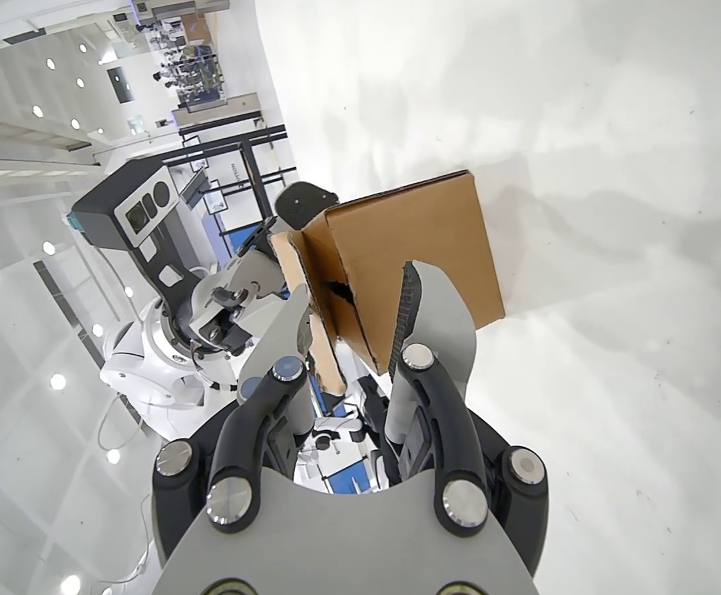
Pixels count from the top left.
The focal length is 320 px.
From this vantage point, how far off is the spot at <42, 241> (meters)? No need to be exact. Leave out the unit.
3.91
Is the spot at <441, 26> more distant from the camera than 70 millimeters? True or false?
true
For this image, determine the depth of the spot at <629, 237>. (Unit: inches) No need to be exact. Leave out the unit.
4
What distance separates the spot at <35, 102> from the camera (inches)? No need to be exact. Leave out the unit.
143
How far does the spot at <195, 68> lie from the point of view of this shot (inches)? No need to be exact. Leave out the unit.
159
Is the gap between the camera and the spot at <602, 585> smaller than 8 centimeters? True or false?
false
